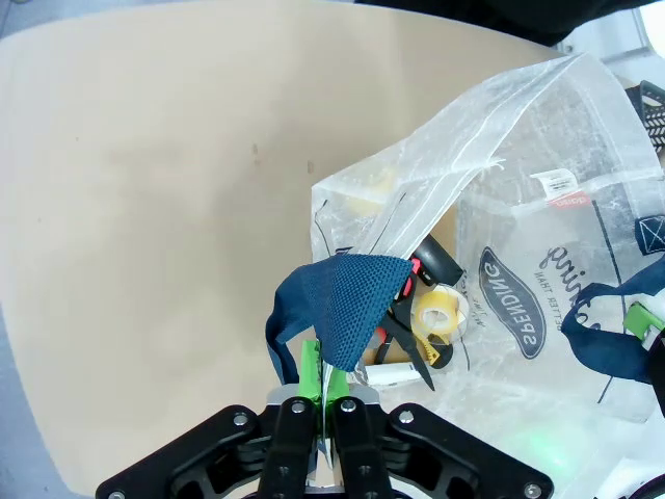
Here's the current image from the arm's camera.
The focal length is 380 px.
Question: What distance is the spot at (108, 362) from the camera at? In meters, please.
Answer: 0.355 m

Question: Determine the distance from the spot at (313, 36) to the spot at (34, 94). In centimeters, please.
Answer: 32.9 cm

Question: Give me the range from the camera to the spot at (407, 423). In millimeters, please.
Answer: 97 mm

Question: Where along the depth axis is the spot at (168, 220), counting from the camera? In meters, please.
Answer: 0.362 m

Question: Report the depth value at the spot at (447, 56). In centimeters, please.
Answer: 41.6 cm

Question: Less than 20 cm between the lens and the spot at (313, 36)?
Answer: No

